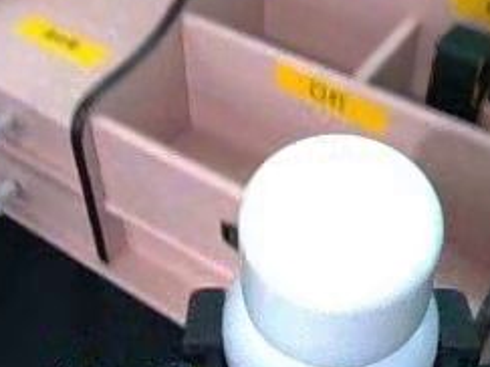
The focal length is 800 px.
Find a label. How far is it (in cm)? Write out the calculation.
Location: (303, 85)
Edge pixels: (275, 73), (387, 124)
Apparent size = sqrt((387 - 275)^2 + (124 - 73)^2) = 123 px
Real size ≈ 4.9 cm
Depth = focal length * real size / apparent size = 800 * 4.9 / 123 = 31.9 cm
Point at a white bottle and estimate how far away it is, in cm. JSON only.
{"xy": [329, 307], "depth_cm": 11.8}
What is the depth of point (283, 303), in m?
0.12
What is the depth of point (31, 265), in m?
0.36
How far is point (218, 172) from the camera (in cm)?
34.6
